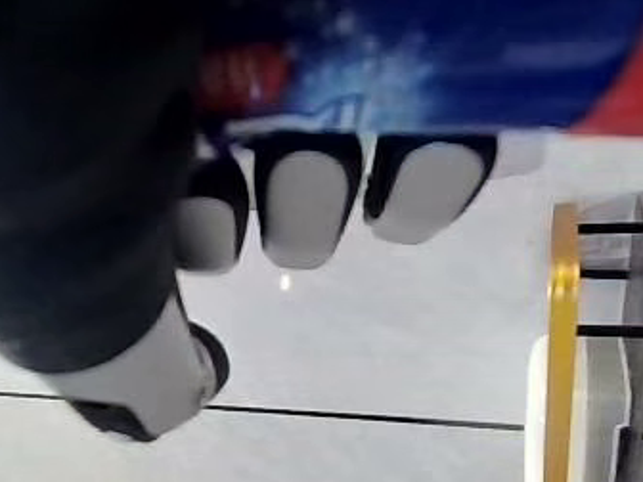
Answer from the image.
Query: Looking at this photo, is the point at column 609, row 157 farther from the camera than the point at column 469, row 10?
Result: yes
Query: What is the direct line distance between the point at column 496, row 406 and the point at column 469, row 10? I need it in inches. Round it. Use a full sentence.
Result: The actual distance between the point at column 496, row 406 and the point at column 469, row 10 is close to 19 inches.
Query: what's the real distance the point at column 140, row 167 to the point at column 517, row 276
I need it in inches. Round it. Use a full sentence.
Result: The straight-line distance between the point at column 140, row 167 and the point at column 517, row 276 is 17 inches.
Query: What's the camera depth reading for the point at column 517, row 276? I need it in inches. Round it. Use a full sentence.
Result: The camera sees the point at column 517, row 276 at a depth of 18 inches.
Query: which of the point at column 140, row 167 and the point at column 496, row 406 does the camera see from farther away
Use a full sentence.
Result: Looking at the point at column 140, row 167 and the point at column 496, row 406, the one further back is the point at column 496, row 406.
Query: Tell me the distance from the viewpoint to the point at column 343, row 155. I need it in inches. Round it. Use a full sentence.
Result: The z-distance from the camera to the point at column 343, row 155 is 4 inches.
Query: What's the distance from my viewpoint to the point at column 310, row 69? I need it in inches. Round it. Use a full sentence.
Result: The distance between the lens and the point at column 310, row 69 is 3 inches.
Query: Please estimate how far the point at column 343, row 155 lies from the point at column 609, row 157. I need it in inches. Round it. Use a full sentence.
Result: The estimated distance from the point at column 609, row 157 to the point at column 343, row 155 is 15 inches.
